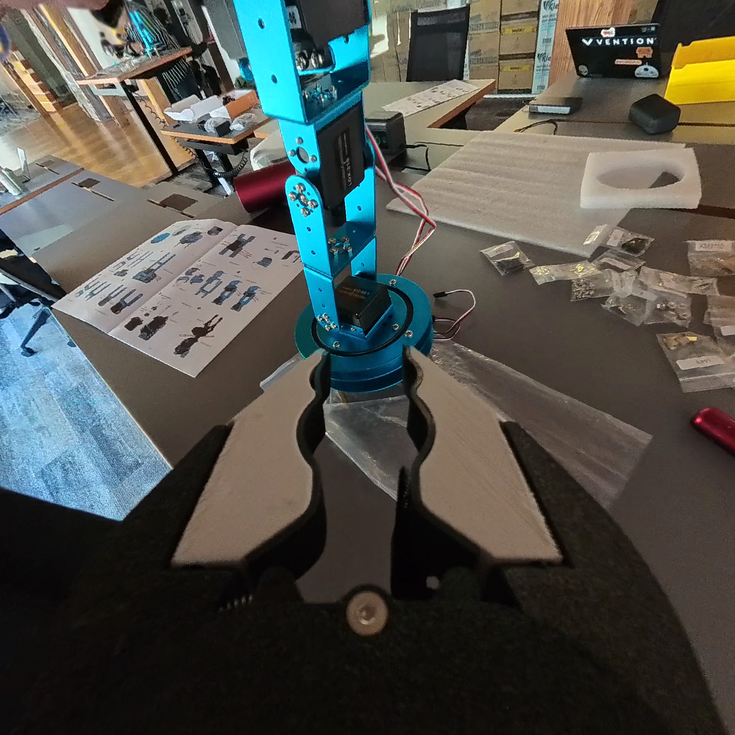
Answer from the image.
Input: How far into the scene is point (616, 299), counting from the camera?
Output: 350 mm.
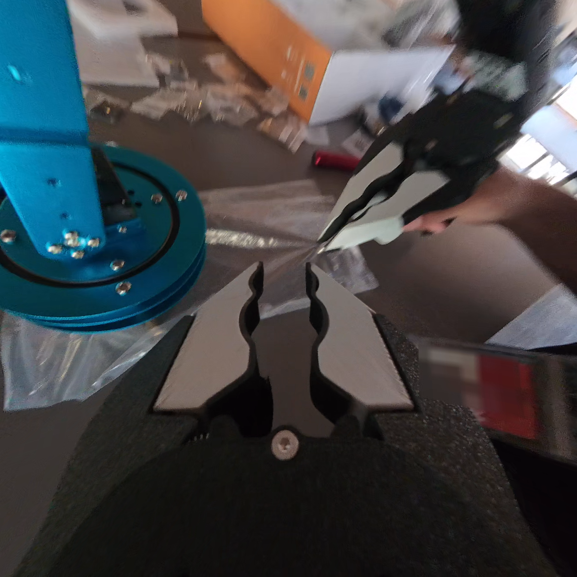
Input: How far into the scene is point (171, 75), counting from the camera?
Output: 322 mm.
